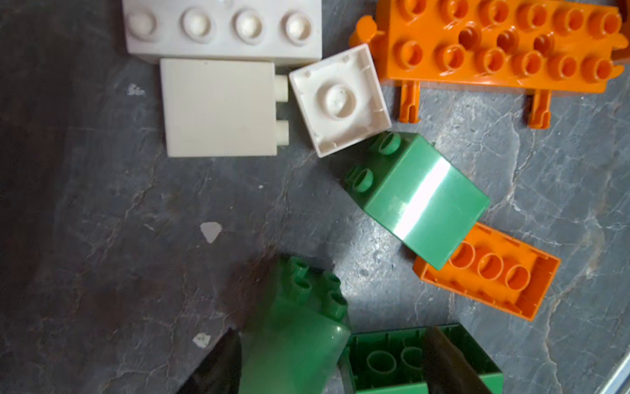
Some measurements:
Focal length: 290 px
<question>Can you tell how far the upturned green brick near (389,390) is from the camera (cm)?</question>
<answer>about 12.0 centimetres</answer>
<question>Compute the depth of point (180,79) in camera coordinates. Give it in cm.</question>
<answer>about 10.3 centimetres</answer>
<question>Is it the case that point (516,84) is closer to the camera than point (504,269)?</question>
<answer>yep</answer>
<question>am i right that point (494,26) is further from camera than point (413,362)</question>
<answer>nope</answer>
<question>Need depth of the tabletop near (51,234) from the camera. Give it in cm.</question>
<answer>about 12.5 centimetres</answer>
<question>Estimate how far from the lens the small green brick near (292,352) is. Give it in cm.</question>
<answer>about 11.1 centimetres</answer>
